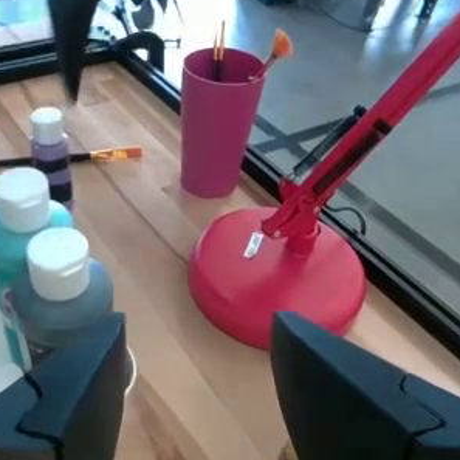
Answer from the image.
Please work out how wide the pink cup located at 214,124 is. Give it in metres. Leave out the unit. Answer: 0.064
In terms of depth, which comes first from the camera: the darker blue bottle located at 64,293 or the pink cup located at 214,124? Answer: darker blue bottle
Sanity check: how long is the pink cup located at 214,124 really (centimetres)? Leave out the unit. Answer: 12.8
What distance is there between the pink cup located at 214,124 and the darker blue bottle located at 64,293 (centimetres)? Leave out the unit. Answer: 28.4
